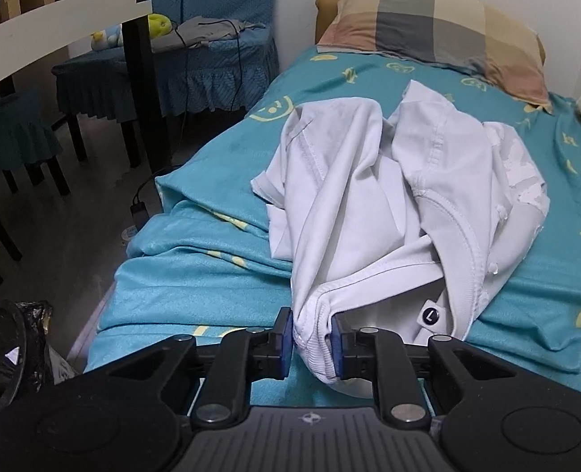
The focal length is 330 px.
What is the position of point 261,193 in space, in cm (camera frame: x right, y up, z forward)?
(-2.8, 4.2, 32.7)

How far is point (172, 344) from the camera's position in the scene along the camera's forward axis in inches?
3.59

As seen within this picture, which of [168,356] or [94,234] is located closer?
[168,356]

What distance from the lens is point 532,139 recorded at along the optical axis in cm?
52.5

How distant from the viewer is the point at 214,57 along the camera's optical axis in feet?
2.802

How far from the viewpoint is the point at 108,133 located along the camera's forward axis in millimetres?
1311

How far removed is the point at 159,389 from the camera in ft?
0.216

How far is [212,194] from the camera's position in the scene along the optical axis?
349 millimetres

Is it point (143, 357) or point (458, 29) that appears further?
point (458, 29)

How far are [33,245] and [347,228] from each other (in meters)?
1.099

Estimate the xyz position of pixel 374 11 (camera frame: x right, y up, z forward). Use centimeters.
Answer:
(24.1, 67.6, 81.1)

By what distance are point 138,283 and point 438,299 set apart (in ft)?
0.802

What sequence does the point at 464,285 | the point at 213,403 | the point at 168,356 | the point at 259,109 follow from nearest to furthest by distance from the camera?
the point at 213,403
the point at 168,356
the point at 464,285
the point at 259,109

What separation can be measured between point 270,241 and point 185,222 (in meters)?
0.100

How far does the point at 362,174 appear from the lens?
21.9 cm

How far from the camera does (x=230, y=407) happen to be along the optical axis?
6.3 centimetres

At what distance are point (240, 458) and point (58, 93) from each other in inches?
54.57

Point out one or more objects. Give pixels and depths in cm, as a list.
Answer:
- white shirt (398,193): 22.4 cm
- bed (219,238): 28.8 cm
- little size tag (430,316): 17.8 cm
